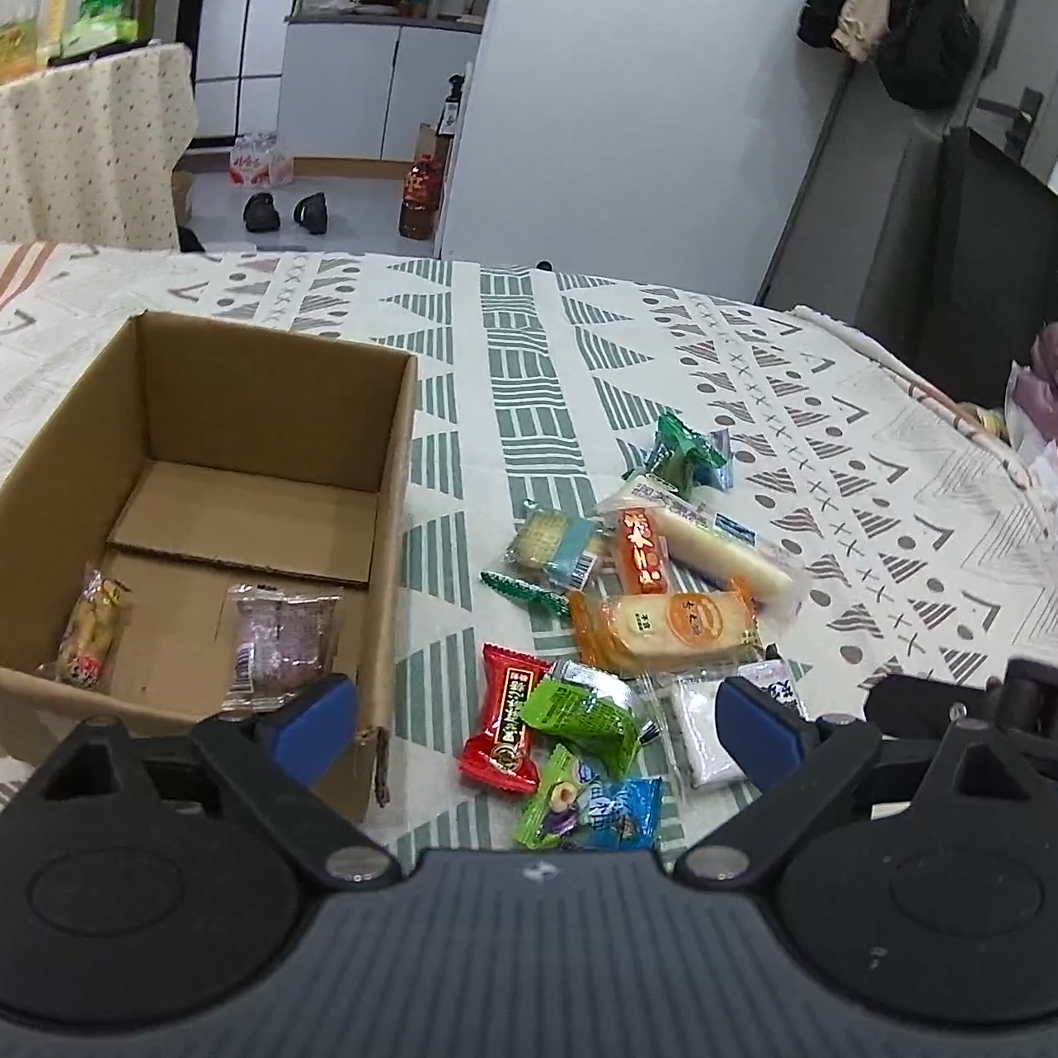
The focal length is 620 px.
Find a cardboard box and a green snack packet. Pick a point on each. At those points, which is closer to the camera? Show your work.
Cardboard box: at (209, 457), depth ≈ 30.5 cm
Green snack packet: at (566, 709), depth ≈ 24.7 cm
Compare the depths: 24.7 < 30.5
Closer to the camera: green snack packet
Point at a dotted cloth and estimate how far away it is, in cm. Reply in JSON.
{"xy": [81, 140], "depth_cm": 52.0}
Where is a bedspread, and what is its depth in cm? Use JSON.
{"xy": [547, 378], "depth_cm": 48.1}
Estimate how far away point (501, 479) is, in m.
0.381
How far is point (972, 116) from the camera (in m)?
0.782
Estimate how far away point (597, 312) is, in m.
0.590
